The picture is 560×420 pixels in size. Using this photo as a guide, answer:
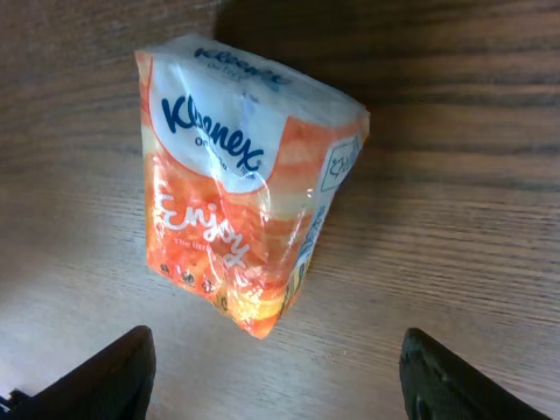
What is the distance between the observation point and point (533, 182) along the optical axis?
0.087 metres

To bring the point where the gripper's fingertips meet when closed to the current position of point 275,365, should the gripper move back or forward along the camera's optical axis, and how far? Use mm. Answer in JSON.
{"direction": "forward", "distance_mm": 78}

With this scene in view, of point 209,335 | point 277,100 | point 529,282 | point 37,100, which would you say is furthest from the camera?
point 209,335

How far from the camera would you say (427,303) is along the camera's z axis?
0.117 m

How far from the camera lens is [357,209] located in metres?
0.112

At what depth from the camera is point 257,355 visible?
0.176 m

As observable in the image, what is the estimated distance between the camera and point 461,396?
0.065m

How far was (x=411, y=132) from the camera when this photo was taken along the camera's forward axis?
0.094 m

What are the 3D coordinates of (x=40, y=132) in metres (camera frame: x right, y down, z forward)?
(-0.109, -0.035, 0.169)

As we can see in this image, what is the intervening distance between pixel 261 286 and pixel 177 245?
0.029 meters

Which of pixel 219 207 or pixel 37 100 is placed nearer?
pixel 219 207

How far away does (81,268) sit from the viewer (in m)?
0.218

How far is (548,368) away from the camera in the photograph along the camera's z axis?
4.26 inches

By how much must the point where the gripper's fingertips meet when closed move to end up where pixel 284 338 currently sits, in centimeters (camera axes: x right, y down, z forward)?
(0.3, 2.0, 6.5)

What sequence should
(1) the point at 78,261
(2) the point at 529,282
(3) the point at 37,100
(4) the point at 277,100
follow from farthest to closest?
(1) the point at 78,261, (3) the point at 37,100, (2) the point at 529,282, (4) the point at 277,100

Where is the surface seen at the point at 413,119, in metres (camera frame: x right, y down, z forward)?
(0.032, -0.022, 0.092)

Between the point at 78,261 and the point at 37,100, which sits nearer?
the point at 37,100

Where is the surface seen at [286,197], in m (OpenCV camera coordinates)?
(0.001, -0.003, 0.085)

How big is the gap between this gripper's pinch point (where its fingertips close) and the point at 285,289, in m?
0.016

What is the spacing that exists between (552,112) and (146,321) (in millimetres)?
205

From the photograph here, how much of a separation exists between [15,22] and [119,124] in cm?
5.5

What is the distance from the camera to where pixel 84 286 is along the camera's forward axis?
0.747ft

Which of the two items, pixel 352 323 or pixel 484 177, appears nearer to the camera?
pixel 484 177

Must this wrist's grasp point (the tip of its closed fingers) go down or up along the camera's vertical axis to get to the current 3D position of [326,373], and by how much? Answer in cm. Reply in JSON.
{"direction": "down", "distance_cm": 3.4}

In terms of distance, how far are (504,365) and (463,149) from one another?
7.1 centimetres

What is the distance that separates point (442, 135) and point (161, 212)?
78 mm

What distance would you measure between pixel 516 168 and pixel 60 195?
0.194 metres
